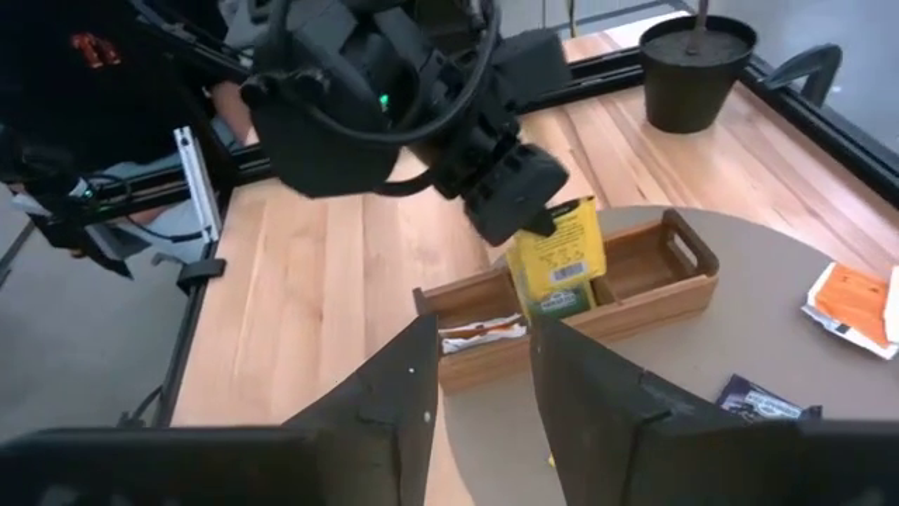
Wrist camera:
From the wrist camera view, is the wooden tray at (660, 274) on the gripper's left side?
No.
I need to line up with the yellow-green sachet at (559, 260). How far sideways (cm)?
Right: 8 cm.
remaining end effector advance to the yellow-green sachet at (559, 260) (cm)?
24 cm.
